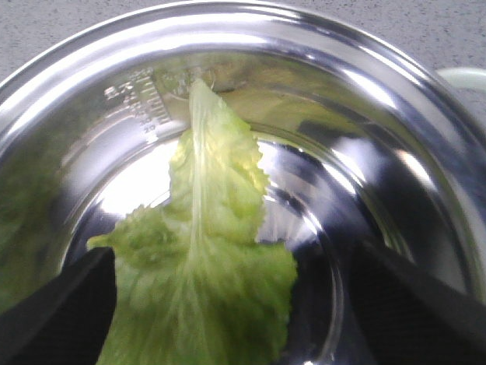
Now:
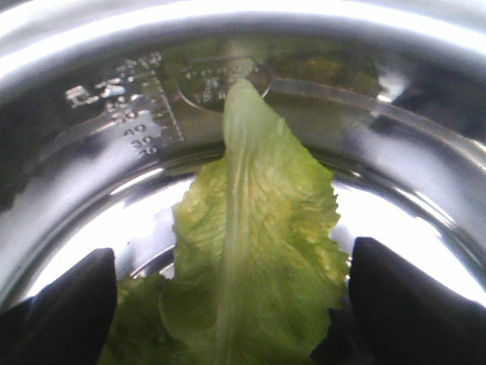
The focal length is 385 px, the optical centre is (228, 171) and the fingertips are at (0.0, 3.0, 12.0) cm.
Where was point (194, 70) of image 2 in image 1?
[170, 75]
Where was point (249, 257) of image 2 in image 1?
[207, 175]
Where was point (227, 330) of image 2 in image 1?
[197, 216]
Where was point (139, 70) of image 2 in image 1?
[141, 76]
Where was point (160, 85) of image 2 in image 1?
[153, 84]
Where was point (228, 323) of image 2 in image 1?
[197, 212]
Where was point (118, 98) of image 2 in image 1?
[131, 93]
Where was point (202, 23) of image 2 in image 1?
[173, 49]
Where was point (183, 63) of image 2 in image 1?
[164, 71]
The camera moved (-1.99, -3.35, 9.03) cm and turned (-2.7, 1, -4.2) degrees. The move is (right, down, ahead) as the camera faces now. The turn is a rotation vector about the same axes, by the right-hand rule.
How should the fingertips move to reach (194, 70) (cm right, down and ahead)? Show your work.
In image 1: (170, 75)
Lens distortion: small
Without the rotation = (170, 75) rotated by (2.7, -1, 4.2) degrees = (170, 51)
Shift in x = 170 - 194 = -24 px
Pixels from centre = 170 - 228 = -58 px
Depth = (focal length · move right - pixels from centre · move ahead) / shift = (385 · (-1.99) - (-58) · 9.03) / (-24) = (-766.15 - (-523.74)) / (-24) = -242.41 / (-24) = 10.1 cm
Right of the camera = (x - centre x) · depth / focal length = (194 - 228) · 10.1 / 385 = -0.9 cm
Down from the camera = (y - centre y) · depth / focal length = (70 - 171) · 10.1 / 385 = -2.6 cm
Offset = (right, down, depth) - fingertips = (-0.9, -2.6, 10.1) - (0.0, 3.0, 12.0) = (-0.9, -5.6, -1.9) cm
Between the fingers? no
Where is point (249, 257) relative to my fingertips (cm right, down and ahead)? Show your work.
In image 1: (207, 175)
Lens distortion: small
Without the rotation = (207, 175) rotated by (2.7, -1, 4.2) degrees = (201, 155)
Shift in y = 155 - 257 = -102 px
Pixels from centre = 155 - 171 = -16 px
Depth = (focal length · move down - pixels from centre · move ahead) / shift = (385 · (-3.35) - (-16) · 9.03) / (-102) = (-1289.75 - (-144.48)) / (-102) = -1145.27 / (-102) = 11.2 cm
Right of the camera = (x - centre x) · depth / focal length = (249 - 228) · 11.2 / 385 = 0.6 cm
Down from the camera = (y - centre y) · depth / focal length = (257 - 171) · 11.2 / 385 = 2.5 cm
Offset = (right, down, depth) - fingertips = (0.6, 2.5, 11.2) - (0.0, 3.0, 12.0) = (0.6, -0.5, -0.8) cm
Between the fingers? yes
